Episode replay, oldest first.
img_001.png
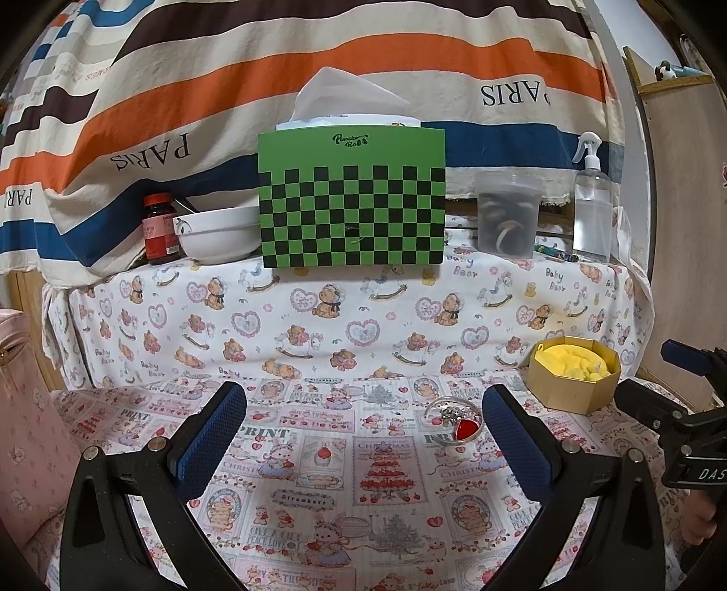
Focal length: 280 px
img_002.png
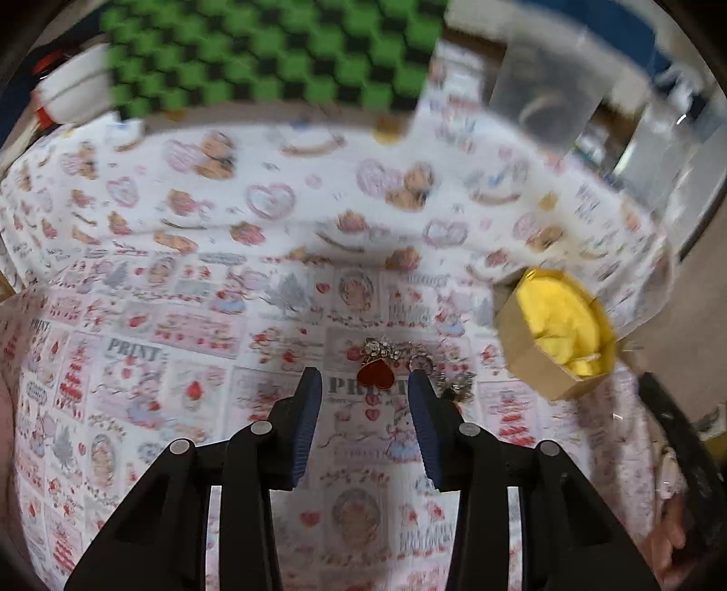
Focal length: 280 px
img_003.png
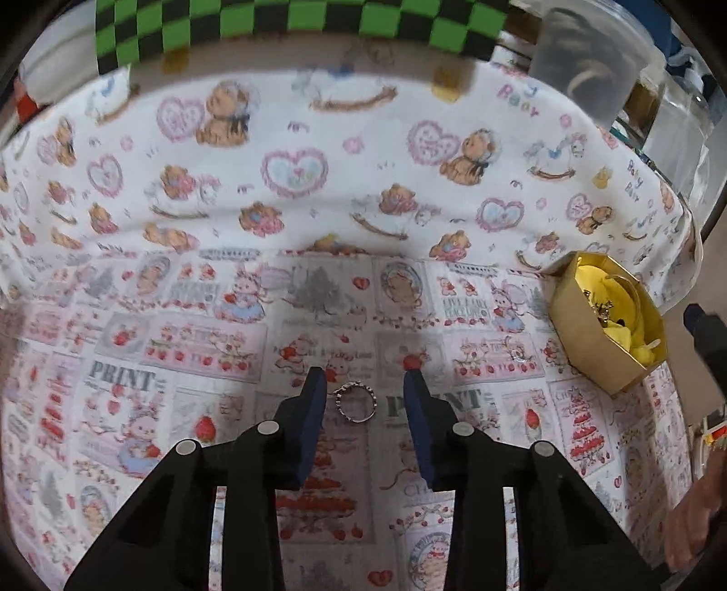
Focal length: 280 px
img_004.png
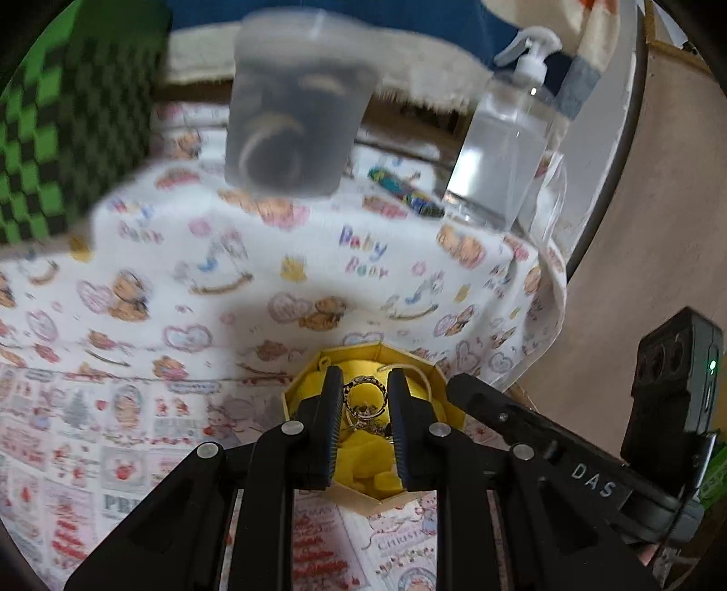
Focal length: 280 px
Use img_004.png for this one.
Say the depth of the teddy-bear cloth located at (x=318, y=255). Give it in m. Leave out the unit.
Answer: 0.147
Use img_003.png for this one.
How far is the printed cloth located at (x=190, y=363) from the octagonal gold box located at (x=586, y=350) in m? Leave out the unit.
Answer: 0.246
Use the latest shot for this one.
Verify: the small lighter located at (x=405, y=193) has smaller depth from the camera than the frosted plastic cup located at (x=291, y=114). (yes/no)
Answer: no
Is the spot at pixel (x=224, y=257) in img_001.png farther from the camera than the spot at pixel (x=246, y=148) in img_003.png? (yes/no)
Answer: yes
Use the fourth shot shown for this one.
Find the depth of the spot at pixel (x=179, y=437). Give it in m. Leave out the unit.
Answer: 0.148
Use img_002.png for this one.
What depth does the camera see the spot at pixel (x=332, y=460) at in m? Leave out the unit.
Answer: 0.145
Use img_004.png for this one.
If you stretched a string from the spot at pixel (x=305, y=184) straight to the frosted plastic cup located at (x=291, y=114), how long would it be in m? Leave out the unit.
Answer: 0.042
